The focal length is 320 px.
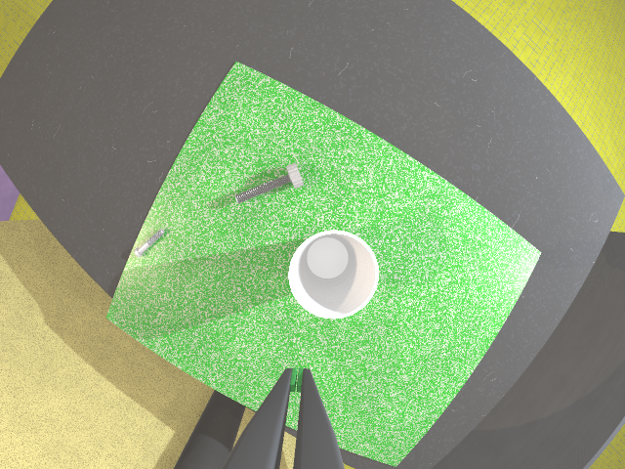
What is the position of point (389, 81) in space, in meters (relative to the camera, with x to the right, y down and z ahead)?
(0.101, -0.201, 0.386)

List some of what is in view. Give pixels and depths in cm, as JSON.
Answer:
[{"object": "bolt", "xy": [270, 186], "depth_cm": 37.5}, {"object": "cup", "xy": [333, 274], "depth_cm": 39.7}]

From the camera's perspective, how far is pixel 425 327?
1.337ft

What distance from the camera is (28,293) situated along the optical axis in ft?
1.762

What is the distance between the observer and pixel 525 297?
0.408 metres

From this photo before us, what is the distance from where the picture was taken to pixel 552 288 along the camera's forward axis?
0.408 meters

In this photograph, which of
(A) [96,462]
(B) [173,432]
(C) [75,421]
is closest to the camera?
(A) [96,462]

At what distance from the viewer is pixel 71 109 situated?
0.384 m

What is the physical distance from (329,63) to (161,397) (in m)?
0.745

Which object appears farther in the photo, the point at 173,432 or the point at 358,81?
the point at 173,432

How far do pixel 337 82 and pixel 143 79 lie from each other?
0.275m

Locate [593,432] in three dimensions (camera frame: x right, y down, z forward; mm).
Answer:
(448, 316, 307)

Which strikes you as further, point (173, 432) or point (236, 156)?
point (173, 432)

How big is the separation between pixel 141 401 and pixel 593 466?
2884mm

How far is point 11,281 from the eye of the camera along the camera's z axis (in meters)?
0.510

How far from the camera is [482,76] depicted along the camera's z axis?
385mm

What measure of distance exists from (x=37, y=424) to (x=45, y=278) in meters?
0.421

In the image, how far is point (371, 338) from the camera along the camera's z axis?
40.8 centimetres
